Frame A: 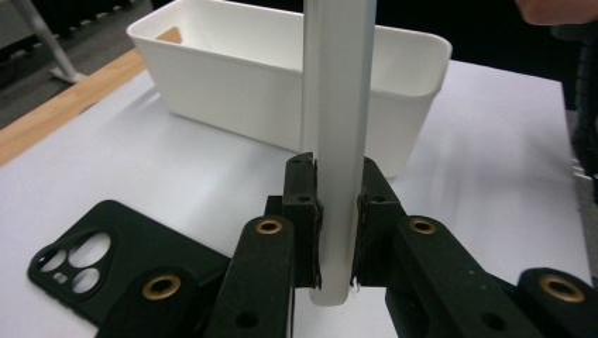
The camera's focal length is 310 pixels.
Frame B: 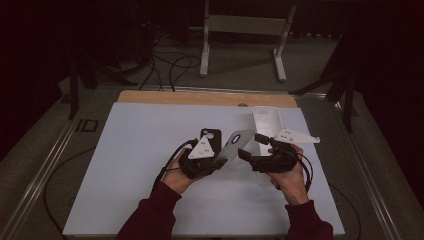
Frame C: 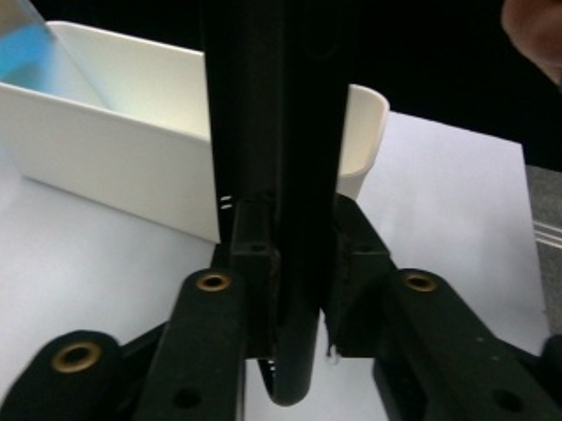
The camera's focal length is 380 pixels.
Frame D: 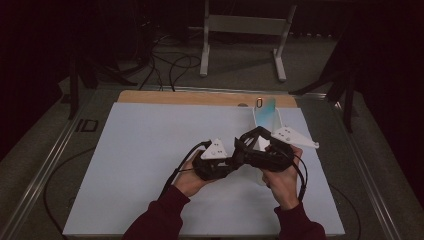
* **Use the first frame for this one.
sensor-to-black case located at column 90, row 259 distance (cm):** 22.3
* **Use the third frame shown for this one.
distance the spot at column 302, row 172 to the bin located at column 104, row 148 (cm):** 19.9
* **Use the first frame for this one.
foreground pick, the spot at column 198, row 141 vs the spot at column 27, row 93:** spot at column 198, row 141
